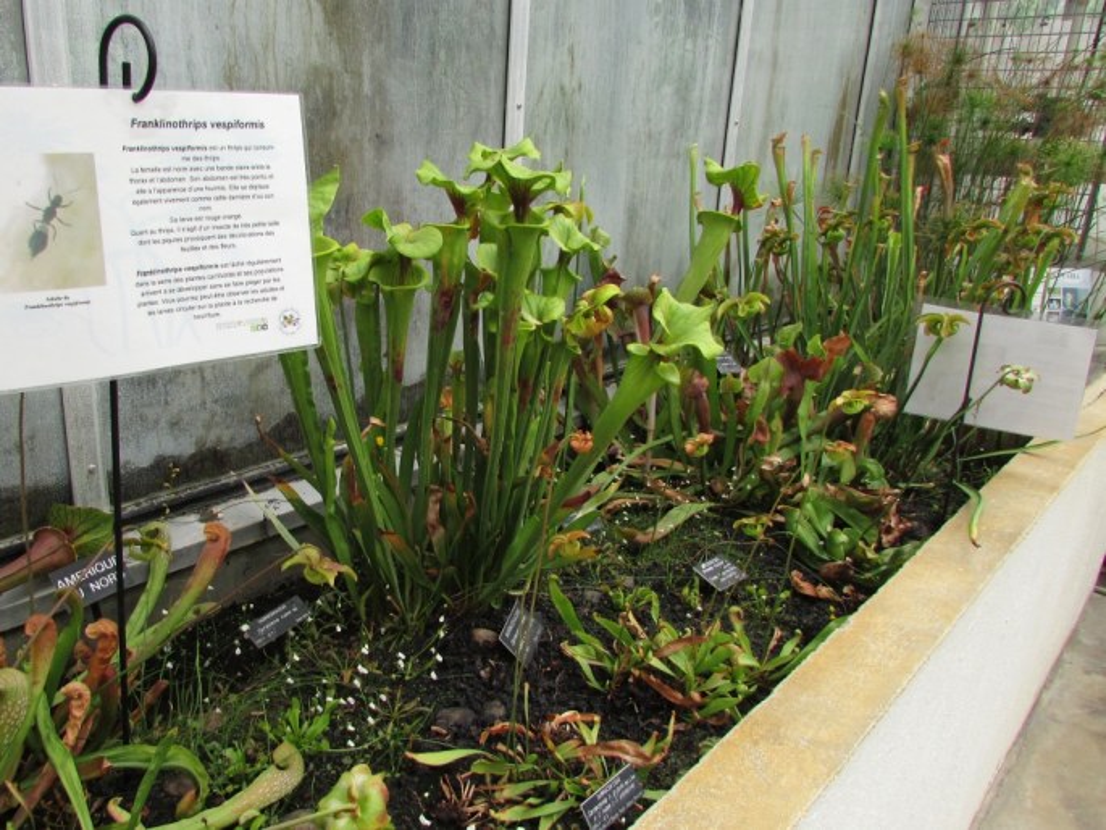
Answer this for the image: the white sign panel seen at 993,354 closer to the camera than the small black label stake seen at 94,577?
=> no
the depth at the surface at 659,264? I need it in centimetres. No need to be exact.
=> 265 centimetres
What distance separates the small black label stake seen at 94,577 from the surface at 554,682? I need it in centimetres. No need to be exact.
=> 54 centimetres
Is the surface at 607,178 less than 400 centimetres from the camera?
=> yes
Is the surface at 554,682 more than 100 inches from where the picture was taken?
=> no
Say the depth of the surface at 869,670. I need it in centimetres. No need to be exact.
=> 143 centimetres
